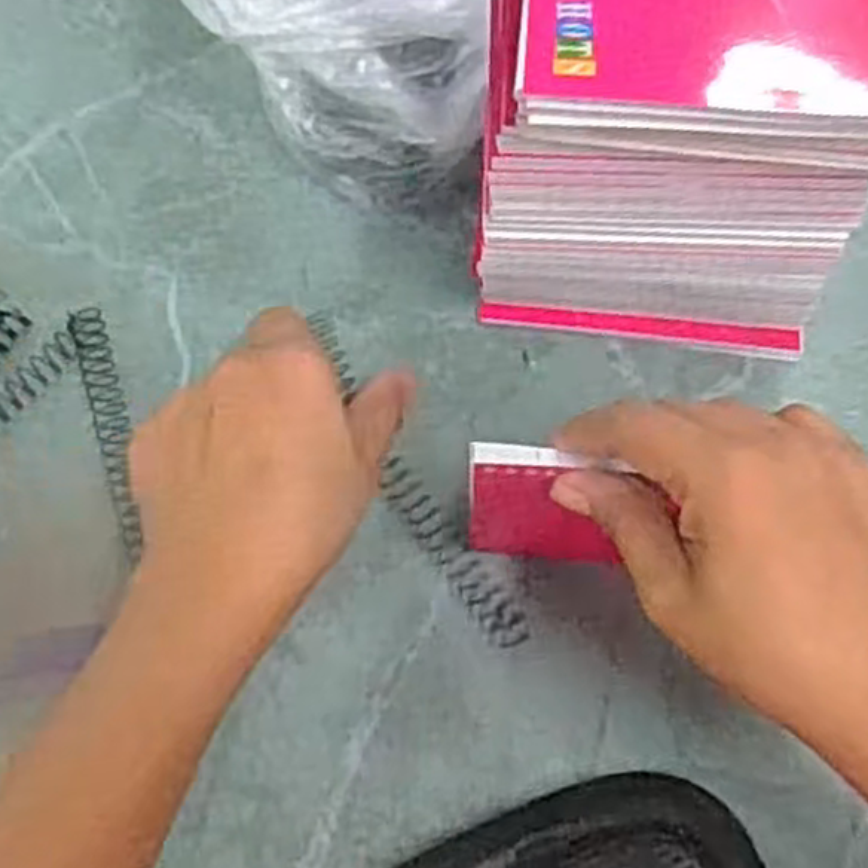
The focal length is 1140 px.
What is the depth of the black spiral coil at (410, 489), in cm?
42.7
